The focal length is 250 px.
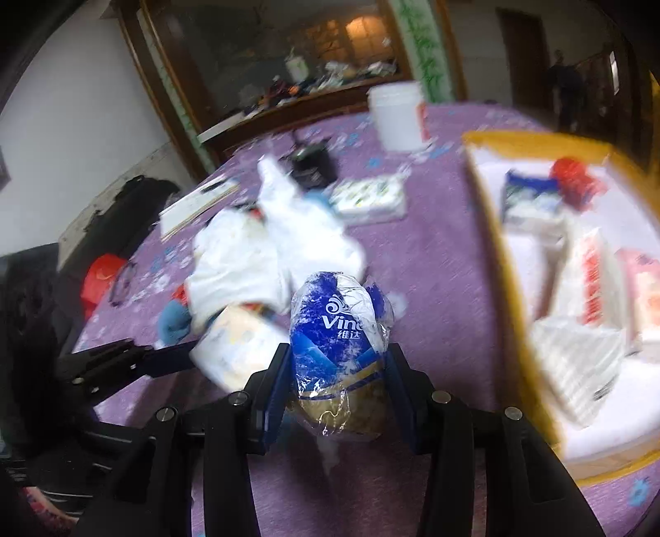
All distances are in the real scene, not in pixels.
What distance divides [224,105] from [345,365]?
5.876 ft

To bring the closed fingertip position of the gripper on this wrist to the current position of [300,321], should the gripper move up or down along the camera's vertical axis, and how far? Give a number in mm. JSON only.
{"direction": "up", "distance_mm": 19}

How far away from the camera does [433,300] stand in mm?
158

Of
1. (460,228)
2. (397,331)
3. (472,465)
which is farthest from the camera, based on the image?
(460,228)

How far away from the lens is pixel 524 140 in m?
0.201

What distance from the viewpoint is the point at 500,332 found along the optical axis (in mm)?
125

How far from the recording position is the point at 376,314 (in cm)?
12.1

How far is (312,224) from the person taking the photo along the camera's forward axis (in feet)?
0.555

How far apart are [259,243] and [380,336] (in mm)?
143

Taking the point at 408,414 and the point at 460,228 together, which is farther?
the point at 460,228

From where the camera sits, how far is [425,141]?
1.073 feet

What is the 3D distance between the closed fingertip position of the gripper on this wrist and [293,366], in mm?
30

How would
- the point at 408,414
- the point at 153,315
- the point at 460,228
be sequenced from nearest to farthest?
1. the point at 408,414
2. the point at 460,228
3. the point at 153,315

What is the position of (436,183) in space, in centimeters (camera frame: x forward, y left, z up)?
(25.1, -11.1, 11.2)

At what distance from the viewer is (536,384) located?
0.069 meters

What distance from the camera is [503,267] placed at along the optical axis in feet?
0.373

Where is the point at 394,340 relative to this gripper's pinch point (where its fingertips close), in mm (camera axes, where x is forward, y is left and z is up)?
(19, -34, 3)

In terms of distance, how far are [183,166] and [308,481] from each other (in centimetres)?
205.7

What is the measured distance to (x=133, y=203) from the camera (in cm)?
103.1

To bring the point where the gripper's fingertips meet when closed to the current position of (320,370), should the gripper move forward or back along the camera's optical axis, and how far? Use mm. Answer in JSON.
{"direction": "back", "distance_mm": 28}

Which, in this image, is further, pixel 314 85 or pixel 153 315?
pixel 314 85

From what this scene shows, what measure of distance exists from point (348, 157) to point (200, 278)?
30.3cm

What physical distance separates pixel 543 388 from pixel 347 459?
0.096 metres

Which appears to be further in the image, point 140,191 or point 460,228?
point 140,191

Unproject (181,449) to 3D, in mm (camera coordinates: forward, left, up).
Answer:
(54, 47, -50)

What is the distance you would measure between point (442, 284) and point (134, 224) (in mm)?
1490

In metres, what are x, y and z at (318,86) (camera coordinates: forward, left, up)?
(0.975, 0.089, 0.981)
